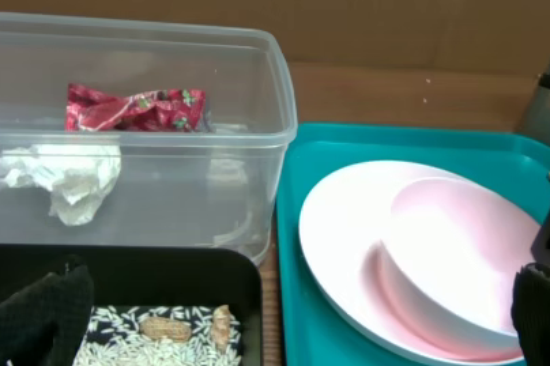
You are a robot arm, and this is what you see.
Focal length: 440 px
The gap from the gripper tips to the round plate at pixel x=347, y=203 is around 259 mm.
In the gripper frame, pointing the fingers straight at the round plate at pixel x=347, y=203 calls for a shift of 35 mm right and 137 mm down.
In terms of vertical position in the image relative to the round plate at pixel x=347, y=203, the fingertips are further down.
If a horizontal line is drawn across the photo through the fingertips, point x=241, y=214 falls above it.
